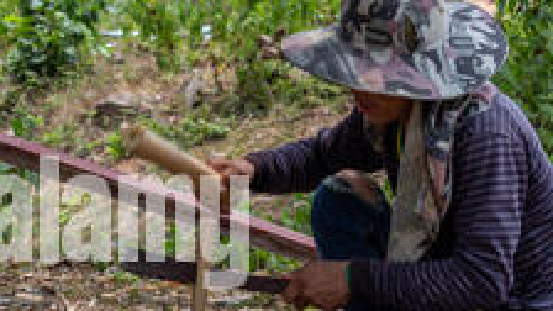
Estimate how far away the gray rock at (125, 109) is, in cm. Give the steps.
Edges: (93, 121), (148, 105)
True size ~ 33.5 cm
Size in pixels = sqrt((148 - 93)**2 + (121 - 105)**2) = 57 px
Focal length ~ 1380 px
Depth = focal length * true size / size in pixels = 1380 * 33.5 / 57 = 811.1 cm
